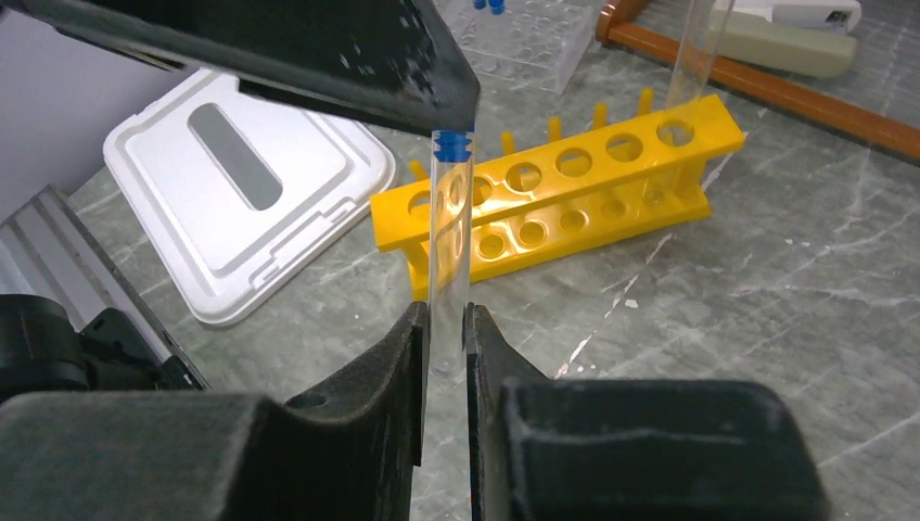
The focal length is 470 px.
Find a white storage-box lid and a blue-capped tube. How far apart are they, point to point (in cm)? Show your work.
White storage-box lid: pixel (251, 174), depth ≈ 43.6 cm
Blue-capped tube: pixel (451, 143), depth ≈ 13.4 cm
Difference in the image plane ≈ 20.3 cm
Depth difference = 43.6 − 13.4 = 30.2 cm
Total distance = √(difference in the image plane² + depth difference²) = √(20.3² + 30.2²) = 36.4 cm
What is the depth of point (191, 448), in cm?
3.2
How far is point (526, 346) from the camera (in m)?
0.339
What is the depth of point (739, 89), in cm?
39.4
